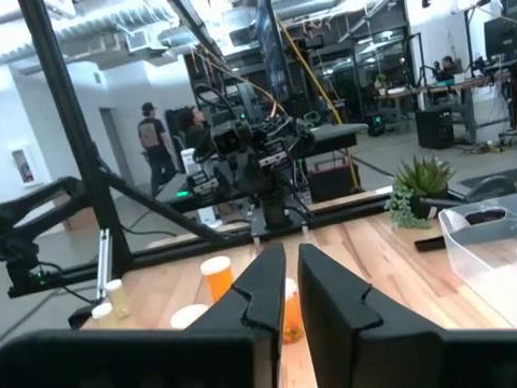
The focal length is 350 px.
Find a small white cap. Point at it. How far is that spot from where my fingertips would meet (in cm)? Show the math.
Where the fingertips would meet: at (297, 255), depth ≈ 10.9 cm
Small white cap: at (217, 264), depth ≈ 53.5 cm
Forward = object depth - fingertip depth = 53.5 - 10.9 = 42.6 cm
Right of the fingertips ≈ -8.2 cm
Down from the fingertips ≈ 8.6 cm
Total distance = √(forward² + right² + down²) = √(42.6² + (-8.2)² + 8.6²) = 44.2 cm
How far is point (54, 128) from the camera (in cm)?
492.7
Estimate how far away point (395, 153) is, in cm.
432.4
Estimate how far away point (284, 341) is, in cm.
41.6
